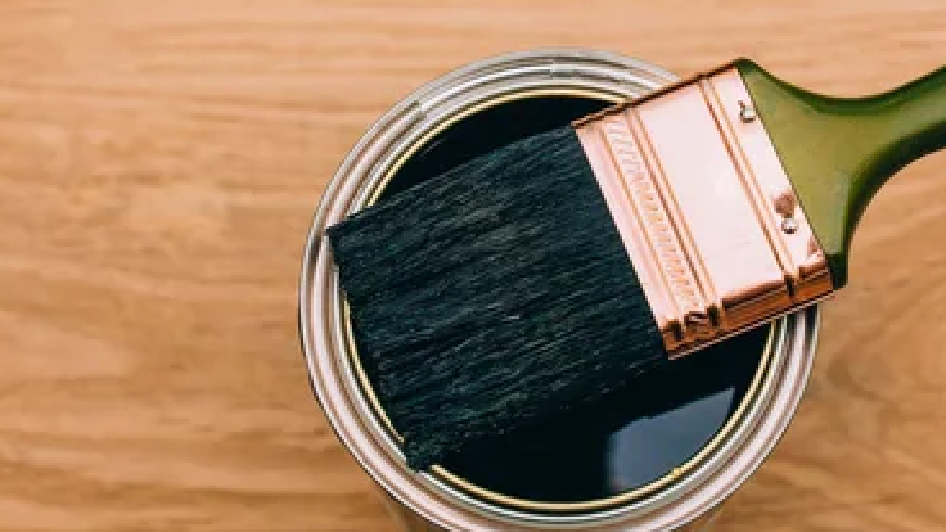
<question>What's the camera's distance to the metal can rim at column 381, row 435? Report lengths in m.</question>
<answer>0.532</answer>
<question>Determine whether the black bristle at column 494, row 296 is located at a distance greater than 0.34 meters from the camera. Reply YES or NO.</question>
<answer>YES.</answer>
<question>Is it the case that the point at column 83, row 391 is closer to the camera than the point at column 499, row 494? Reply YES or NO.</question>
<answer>NO.</answer>
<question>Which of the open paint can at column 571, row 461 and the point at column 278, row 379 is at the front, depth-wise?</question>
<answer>open paint can at column 571, row 461</answer>
